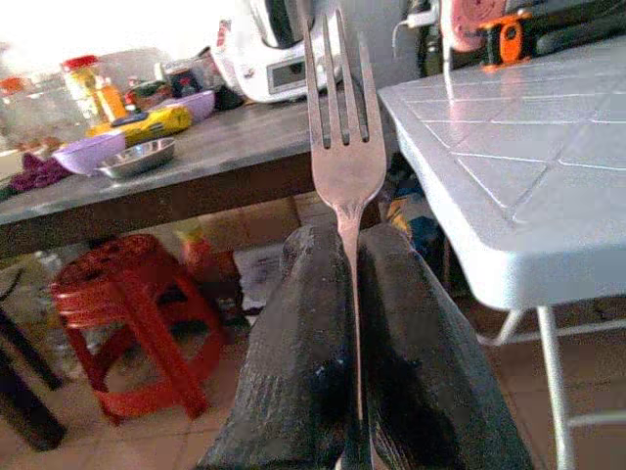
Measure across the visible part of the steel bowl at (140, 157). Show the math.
Physical size ≈ 13.2 cm
Edges: (101, 171), (173, 147)
Apparent size = √((173 − 101)² + (171 − 147)²) = 76 px
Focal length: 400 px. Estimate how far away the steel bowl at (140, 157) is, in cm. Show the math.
Distance = focal length × physical size / apparent size = 400 × 13.2 / 76 = 69.5 cm
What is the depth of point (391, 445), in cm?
6.4
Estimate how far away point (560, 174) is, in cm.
31.9
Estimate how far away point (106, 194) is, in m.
0.67
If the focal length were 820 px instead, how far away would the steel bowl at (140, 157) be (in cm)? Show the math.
Distance = focal length × physical size / apparent size = 820 × 13.2 / 76 = 142.4 cm
